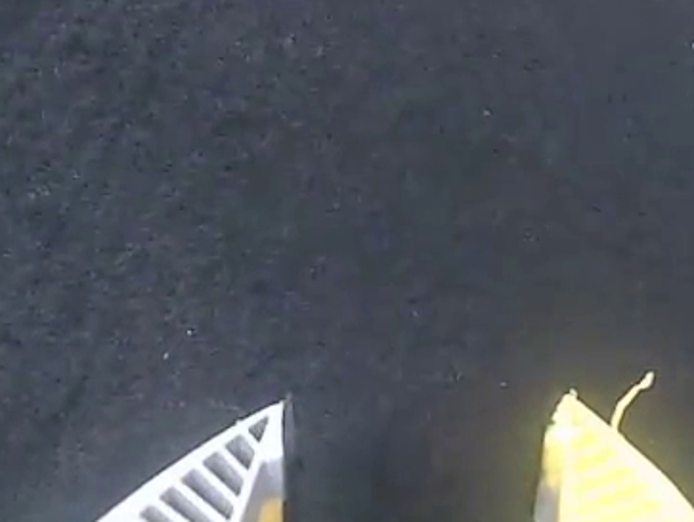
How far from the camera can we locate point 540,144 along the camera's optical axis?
0.247 m

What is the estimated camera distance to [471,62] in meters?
0.257

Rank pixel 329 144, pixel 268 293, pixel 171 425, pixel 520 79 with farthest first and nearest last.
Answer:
pixel 520 79, pixel 329 144, pixel 268 293, pixel 171 425

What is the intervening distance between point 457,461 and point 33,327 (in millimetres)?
97

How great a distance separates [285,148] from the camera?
22.6 cm

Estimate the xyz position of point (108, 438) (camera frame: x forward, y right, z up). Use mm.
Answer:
(179, -49, -37)

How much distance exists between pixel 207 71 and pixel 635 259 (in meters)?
0.125

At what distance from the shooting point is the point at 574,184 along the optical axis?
0.243m

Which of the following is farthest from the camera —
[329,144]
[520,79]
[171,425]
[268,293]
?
[520,79]

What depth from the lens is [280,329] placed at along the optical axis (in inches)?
7.89

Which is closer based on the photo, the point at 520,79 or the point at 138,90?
the point at 138,90

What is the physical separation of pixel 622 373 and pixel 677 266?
0.133 ft

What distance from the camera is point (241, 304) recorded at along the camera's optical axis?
0.201 metres

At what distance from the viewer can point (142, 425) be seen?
18.3 centimetres

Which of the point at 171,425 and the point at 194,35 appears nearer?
the point at 171,425

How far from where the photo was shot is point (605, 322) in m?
0.223

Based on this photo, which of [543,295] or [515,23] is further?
[515,23]

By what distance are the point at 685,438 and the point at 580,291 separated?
0.148ft

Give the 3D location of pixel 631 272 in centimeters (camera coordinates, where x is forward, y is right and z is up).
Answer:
(23.3, 7.7, -0.3)

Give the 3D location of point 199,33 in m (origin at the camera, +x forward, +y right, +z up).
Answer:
(0.237, -0.039, 0.060)

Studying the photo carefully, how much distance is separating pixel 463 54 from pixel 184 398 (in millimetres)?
133

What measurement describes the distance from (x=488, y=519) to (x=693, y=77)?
6.46 inches

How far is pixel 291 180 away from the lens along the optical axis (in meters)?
0.221
